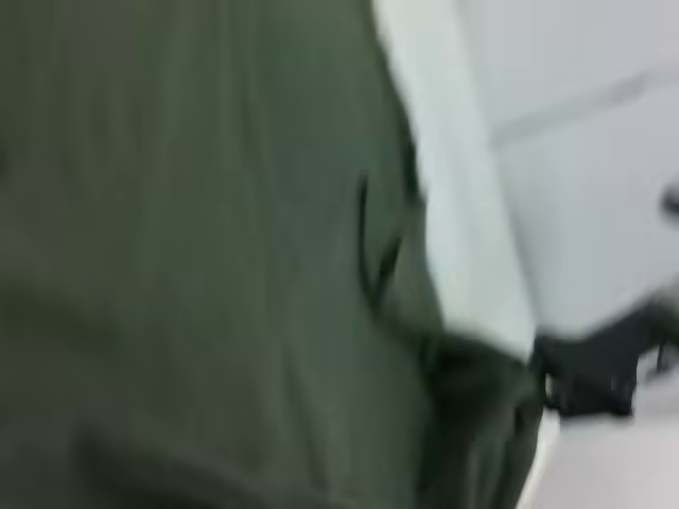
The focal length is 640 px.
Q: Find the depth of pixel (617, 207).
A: ~0.847 m
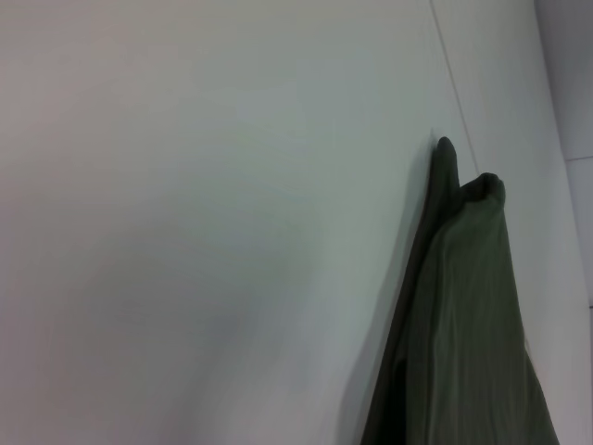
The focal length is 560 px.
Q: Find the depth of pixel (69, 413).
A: ~0.114 m
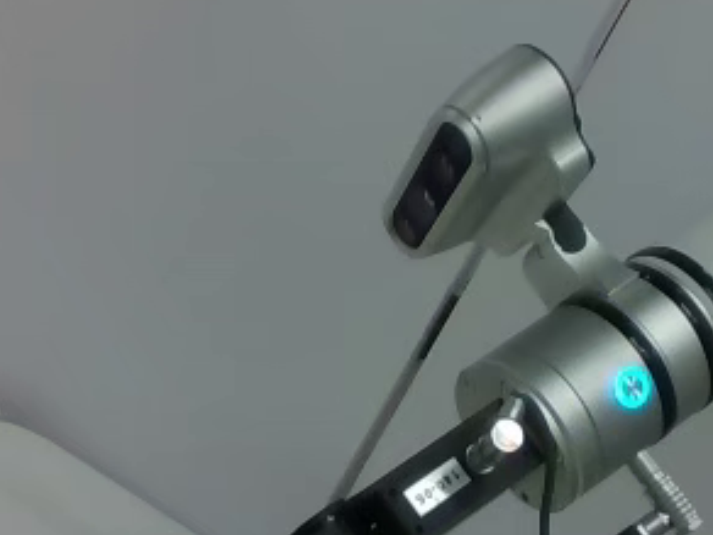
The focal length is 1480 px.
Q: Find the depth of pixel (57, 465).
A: ~0.866 m
